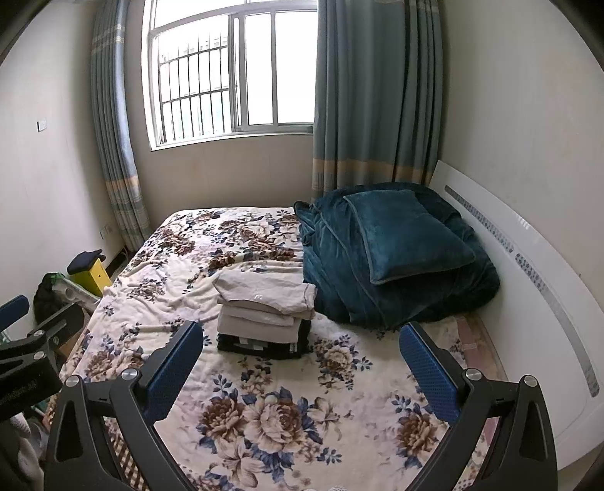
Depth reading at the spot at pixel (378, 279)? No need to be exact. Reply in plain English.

Along the camera's viewing axis, the spot at pixel (378, 279) is 0.82 metres out.

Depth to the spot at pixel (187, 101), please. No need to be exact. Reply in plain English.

The estimated depth of the spot at pixel (187, 101) from the camera is 1.68 metres.

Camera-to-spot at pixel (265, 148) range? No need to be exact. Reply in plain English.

The camera depth at the spot at pixel (265, 148) is 1.72 metres.

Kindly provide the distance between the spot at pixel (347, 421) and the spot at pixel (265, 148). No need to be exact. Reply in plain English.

A straight line from the spot at pixel (347, 421) to the spot at pixel (265, 148) would be 1.77 metres long.

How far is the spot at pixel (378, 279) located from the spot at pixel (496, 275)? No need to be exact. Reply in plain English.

The spot at pixel (378, 279) and the spot at pixel (496, 275) sit about 0.60 metres from each other.

